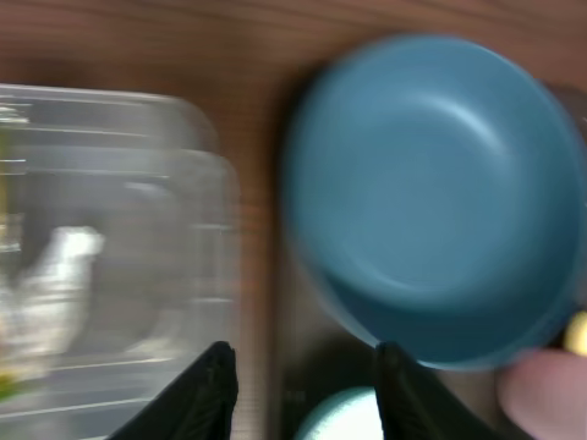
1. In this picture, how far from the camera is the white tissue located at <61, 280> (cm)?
Estimated at 20.6 cm.
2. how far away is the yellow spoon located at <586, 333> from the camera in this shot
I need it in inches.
Around 11.3 in.
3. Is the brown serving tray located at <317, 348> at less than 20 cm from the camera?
nope
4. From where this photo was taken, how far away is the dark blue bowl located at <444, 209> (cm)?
About 28.9 cm.
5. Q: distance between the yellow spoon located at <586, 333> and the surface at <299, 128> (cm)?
They're about 26.0 cm apart.
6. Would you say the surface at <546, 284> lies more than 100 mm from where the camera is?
yep
